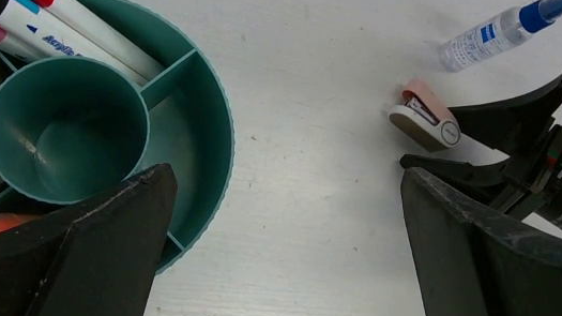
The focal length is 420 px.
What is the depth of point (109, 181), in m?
0.26
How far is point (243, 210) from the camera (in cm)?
31.2
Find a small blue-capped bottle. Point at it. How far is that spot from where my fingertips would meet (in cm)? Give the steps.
Where the fingertips would meet: pixel (286, 175), depth ~ 14.9 cm
Small blue-capped bottle: pixel (510, 28), depth ~ 34.1 cm
Ahead = object depth - fingertip depth = 34.1 - 14.9 = 19.2 cm
Right of the fingertips ~ 17.6 cm
Down from the fingertips ~ -9.8 cm
Straight-line distance = sqrt(ahead**2 + right**2 + down**2) = sqrt(19.2**2 + 17.6**2 + (-9.8)**2) = 27.8 cm
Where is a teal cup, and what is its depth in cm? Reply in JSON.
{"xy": [67, 121], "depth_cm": 25.6}
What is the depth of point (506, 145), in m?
0.36
